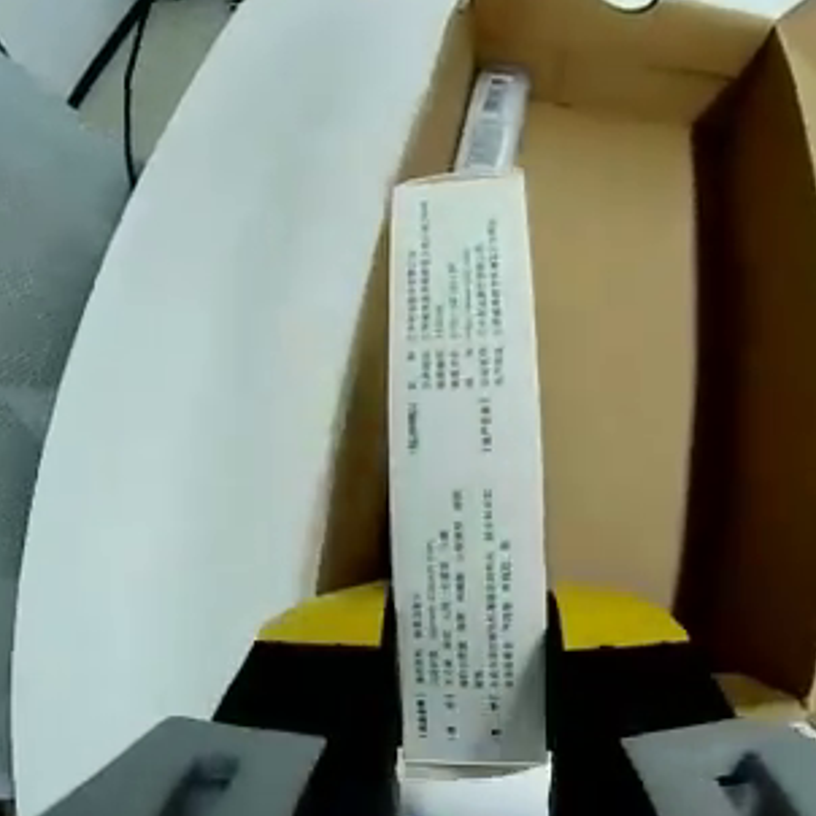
The narrow white carton @ x=460, y=403 is roughly 2.6 cm across.
The Euclidean distance from the cardboard shoe box @ x=779, y=444 to the narrow white carton @ x=460, y=403 measures 15.2 cm.
